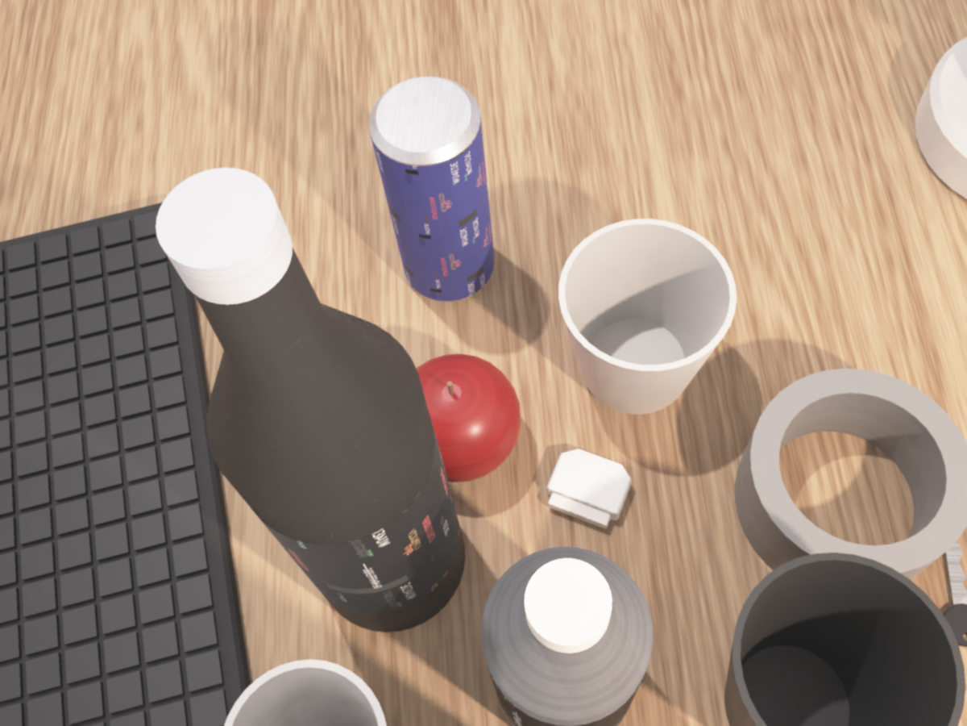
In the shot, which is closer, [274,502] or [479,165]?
[274,502]

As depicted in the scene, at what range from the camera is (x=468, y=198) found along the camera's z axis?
502mm

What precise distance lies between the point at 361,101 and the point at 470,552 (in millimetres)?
309

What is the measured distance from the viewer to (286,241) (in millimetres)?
258

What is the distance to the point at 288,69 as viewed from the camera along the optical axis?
0.671m

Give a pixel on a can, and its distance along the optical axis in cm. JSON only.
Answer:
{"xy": [435, 185], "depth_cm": 48.1}

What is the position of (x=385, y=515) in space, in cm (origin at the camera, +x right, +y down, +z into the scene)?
(-3.5, 5.4, 36.0)

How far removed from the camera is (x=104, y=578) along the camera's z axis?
0.505 m

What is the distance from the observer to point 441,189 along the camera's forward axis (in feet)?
1.590

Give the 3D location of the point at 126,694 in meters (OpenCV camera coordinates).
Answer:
(-0.169, 0.156, 0.479)

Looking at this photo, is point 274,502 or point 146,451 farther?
point 146,451

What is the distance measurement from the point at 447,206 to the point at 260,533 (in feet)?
0.641

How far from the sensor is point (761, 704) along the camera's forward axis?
0.471 m

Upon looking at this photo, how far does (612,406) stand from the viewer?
21.40 inches

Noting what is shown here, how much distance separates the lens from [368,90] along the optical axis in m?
0.659

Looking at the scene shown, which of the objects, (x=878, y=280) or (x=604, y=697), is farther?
(x=878, y=280)

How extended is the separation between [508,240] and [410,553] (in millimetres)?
247

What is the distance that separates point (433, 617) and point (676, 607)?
12.0 cm
